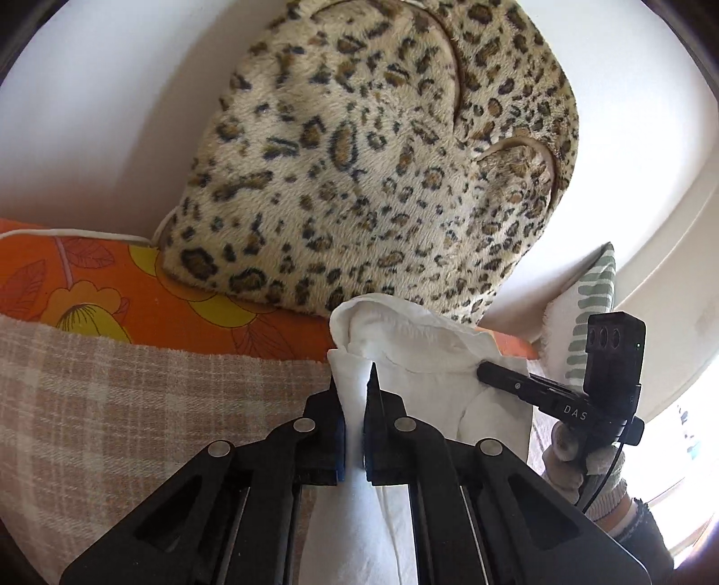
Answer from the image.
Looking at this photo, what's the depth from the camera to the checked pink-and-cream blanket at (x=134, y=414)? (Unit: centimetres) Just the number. 9.8
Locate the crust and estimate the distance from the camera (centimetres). no crust in this image
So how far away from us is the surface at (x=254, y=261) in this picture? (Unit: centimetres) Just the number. 17.5
